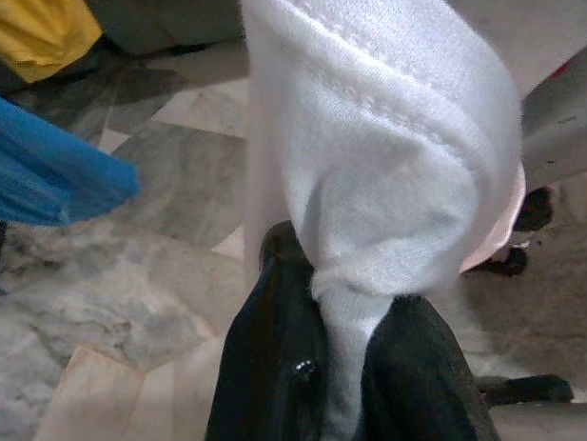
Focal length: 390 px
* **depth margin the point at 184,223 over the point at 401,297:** 87 cm.
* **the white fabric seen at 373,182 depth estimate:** 6 cm.
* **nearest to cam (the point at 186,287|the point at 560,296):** The point at 560,296.
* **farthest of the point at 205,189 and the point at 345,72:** The point at 205,189.
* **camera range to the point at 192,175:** 98 cm.
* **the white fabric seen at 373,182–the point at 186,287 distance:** 88 cm.
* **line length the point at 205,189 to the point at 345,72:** 93 cm.
